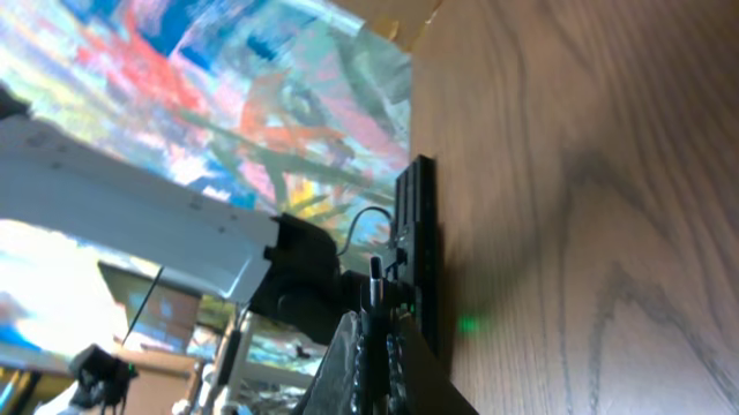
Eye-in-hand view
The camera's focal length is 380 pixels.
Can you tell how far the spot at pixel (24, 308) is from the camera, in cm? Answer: about 234.9 centimetres
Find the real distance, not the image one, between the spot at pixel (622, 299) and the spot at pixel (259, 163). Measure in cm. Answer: about 98.6 centimetres
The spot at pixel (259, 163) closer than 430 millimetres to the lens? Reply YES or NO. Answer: NO
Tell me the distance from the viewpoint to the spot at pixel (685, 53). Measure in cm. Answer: about 21.5 centimetres
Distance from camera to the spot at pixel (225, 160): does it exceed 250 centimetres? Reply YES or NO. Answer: NO
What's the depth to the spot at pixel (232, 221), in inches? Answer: about 11.7 inches
